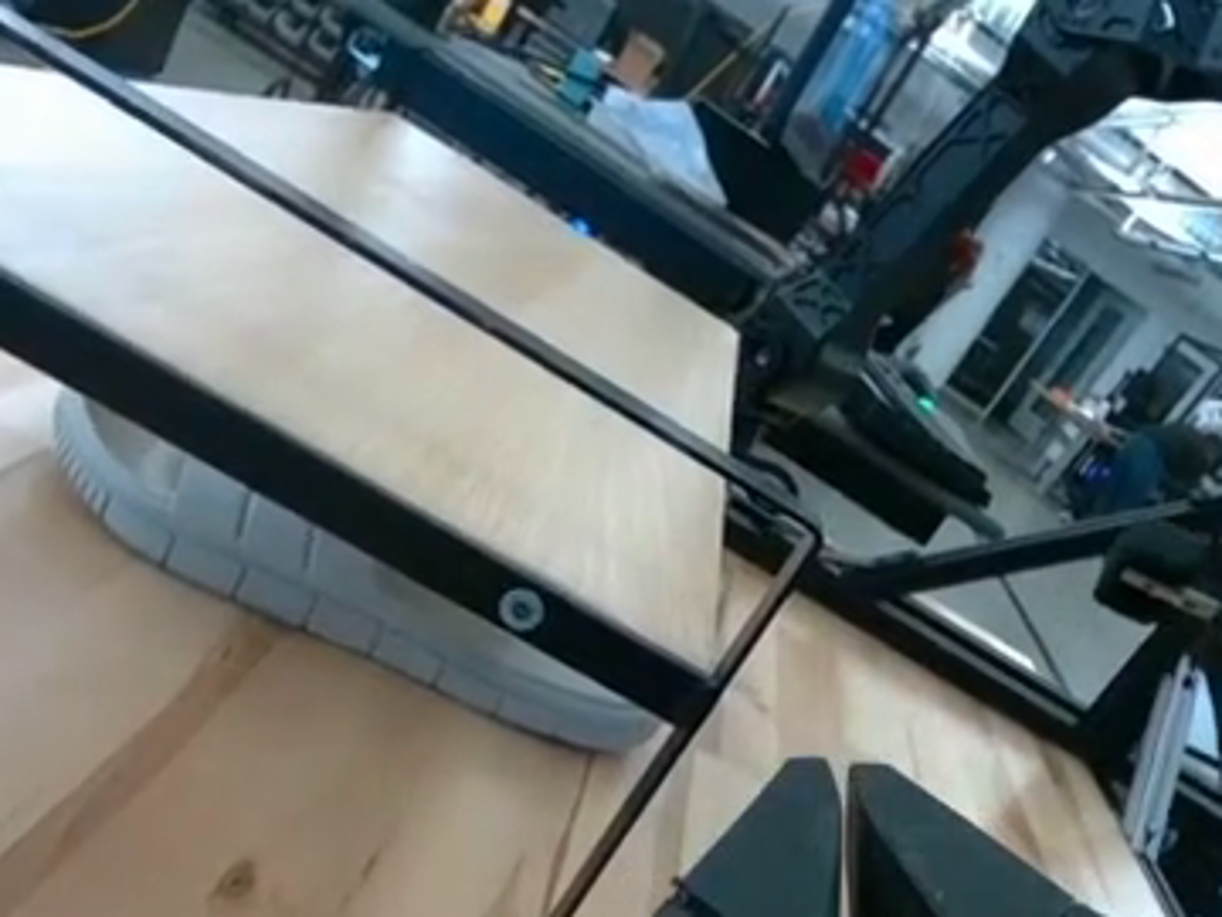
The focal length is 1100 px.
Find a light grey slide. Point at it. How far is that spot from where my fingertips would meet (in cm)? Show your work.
Where the fingertips would meet: at (846, 805), depth ≈ 11.0 cm
Light grey slide: at (184, 517), depth ≈ 31.4 cm
Ahead = object depth - fingertip depth = 31.4 - 11.0 = 20.4 cm
Right of the fingertips ≈ -17.1 cm
Down from the fingertips ≈ -4.7 cm
Distance = √(ahead² + right² + down²) = √(20.4² + (-17.1)² + (-4.7)²) = 27.0 cm
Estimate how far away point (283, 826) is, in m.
0.265
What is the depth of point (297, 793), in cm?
27.6
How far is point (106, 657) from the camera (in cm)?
27.4
